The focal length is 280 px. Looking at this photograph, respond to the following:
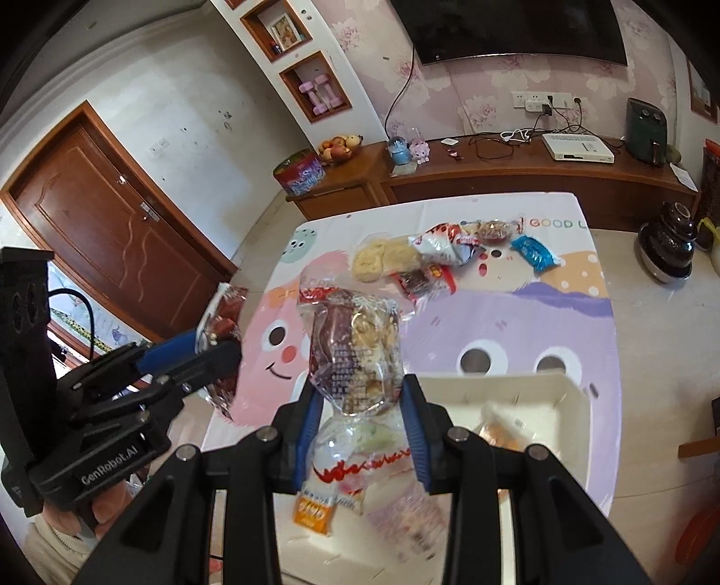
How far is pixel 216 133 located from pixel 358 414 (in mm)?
2648

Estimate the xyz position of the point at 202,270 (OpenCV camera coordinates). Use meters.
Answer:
(-1.357, -0.334, 2.060)

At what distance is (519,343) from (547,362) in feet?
0.144

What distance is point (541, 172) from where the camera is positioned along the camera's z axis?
86.9 cm

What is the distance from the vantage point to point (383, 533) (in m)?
0.218

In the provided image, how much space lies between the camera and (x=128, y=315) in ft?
4.765

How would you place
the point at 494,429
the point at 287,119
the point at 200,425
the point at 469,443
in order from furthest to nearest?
1. the point at 287,119
2. the point at 200,425
3. the point at 494,429
4. the point at 469,443

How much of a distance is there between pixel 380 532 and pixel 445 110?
1620mm

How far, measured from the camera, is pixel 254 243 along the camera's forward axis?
90.80 inches

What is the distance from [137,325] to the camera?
1471mm

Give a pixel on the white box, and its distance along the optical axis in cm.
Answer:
(531, 391), 22.9 cm

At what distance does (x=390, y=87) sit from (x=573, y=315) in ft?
4.679

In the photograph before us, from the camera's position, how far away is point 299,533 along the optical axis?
26.9cm

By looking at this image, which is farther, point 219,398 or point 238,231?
point 238,231

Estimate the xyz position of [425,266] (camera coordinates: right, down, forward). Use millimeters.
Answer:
(99, -66, 410)

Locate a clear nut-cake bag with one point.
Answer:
(355, 355)

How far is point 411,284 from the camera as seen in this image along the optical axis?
0.402 metres

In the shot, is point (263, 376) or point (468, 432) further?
point (263, 376)

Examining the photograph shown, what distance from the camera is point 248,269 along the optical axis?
2077mm
